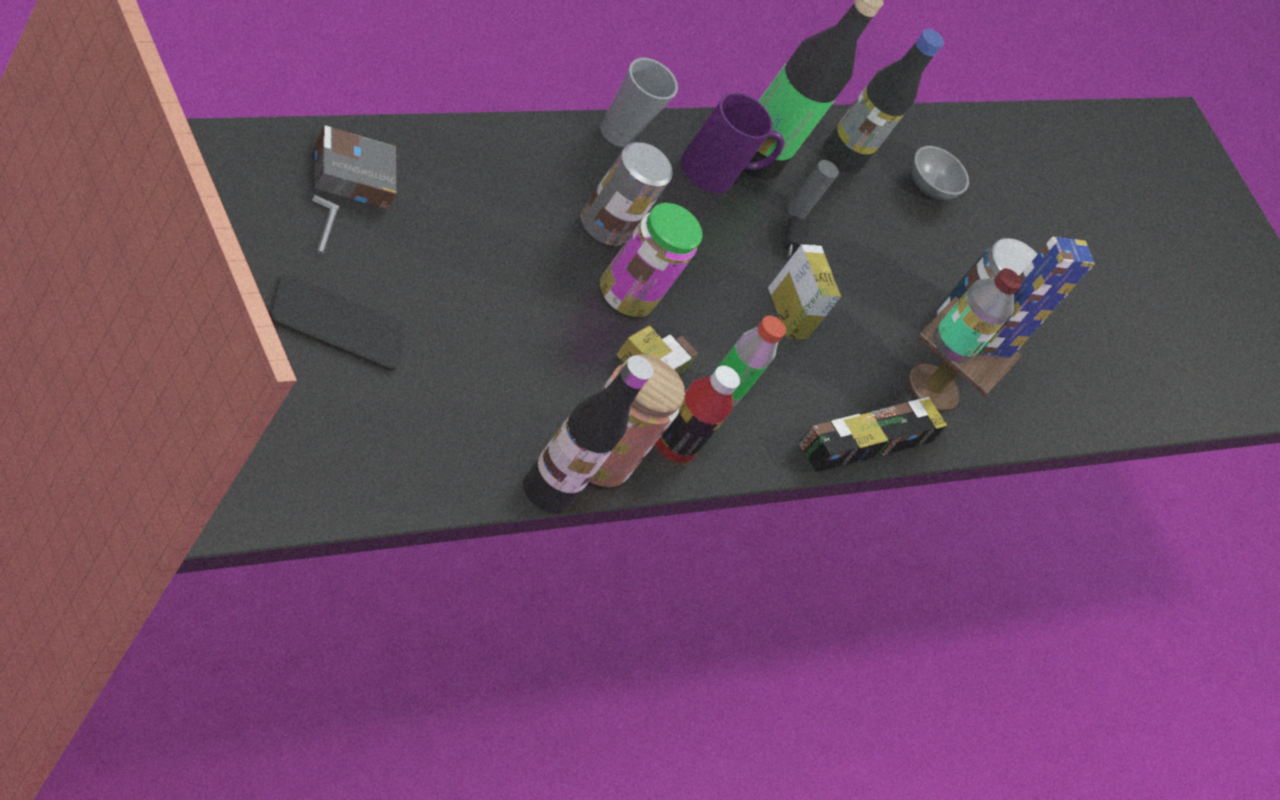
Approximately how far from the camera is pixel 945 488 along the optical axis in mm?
4844

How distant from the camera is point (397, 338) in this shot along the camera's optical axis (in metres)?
3.40

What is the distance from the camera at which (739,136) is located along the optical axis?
12.258 feet

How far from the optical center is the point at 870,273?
12.654 feet

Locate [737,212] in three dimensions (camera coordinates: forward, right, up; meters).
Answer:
(3.810, 0.121, 0.233)

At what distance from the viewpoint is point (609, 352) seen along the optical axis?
3557mm

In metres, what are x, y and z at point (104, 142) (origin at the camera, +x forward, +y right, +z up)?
(3.105, -0.543, 0.261)

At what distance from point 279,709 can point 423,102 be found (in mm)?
1210

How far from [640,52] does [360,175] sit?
1708 millimetres

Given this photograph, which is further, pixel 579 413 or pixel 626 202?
pixel 626 202

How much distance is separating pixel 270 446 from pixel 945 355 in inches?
34.68

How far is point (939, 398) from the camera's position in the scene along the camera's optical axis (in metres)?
3.76

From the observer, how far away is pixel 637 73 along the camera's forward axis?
375.4 centimetres

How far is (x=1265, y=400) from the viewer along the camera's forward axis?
407.2cm

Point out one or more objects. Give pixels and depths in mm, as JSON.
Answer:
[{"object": "box", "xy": [660, 346], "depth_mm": 3551}]

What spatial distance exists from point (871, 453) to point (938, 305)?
321mm

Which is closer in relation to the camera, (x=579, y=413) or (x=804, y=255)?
(x=579, y=413)
